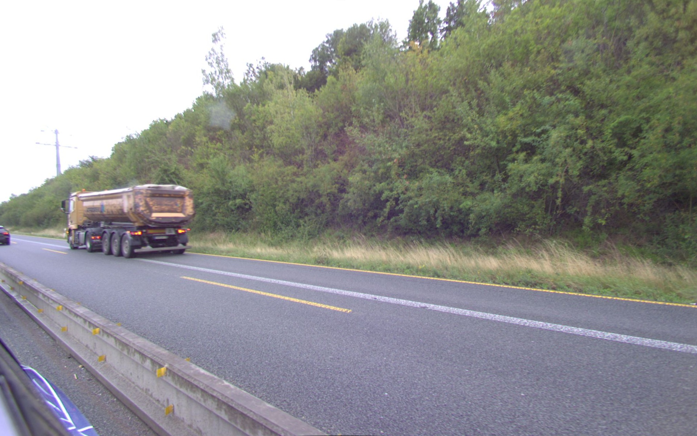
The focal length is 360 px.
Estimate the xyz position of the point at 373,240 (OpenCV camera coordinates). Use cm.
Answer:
(120, 92, 1459)

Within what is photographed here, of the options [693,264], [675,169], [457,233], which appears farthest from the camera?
[457,233]

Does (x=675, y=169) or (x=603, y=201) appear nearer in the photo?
(x=675, y=169)

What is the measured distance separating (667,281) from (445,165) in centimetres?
1024

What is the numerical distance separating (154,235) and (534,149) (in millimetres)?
14892

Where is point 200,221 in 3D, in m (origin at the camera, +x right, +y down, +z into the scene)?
(-5.71, 0.17, 14.54)

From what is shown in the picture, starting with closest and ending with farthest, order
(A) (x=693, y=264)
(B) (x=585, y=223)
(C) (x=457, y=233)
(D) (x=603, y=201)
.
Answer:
(A) (x=693, y=264) < (D) (x=603, y=201) < (B) (x=585, y=223) < (C) (x=457, y=233)

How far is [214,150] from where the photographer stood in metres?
31.3

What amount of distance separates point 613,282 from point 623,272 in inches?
54.0

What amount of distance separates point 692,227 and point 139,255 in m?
17.0

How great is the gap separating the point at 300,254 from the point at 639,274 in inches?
400

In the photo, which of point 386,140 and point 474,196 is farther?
point 386,140

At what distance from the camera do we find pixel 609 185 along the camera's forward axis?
36.8 ft

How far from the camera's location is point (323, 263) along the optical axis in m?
12.4

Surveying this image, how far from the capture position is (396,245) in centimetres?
1389

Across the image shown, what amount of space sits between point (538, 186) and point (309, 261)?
7.59 m

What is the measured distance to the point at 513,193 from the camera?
10.9 metres

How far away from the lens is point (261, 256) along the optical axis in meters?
14.6

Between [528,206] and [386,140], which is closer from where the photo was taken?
[528,206]

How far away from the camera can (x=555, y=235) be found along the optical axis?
36.6 feet

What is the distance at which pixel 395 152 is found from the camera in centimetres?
1530

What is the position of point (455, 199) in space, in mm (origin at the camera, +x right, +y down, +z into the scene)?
(3874, -583, 12546)

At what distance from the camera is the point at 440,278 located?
29.7 ft
